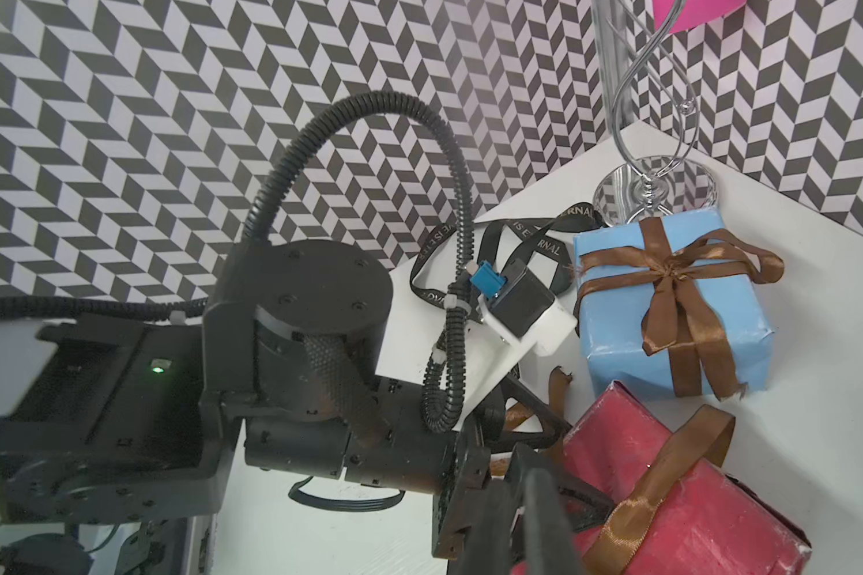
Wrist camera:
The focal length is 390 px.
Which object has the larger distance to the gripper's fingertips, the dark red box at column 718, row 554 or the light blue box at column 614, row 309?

the light blue box

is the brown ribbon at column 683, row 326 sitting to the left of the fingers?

no

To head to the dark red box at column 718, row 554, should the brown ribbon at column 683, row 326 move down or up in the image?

down

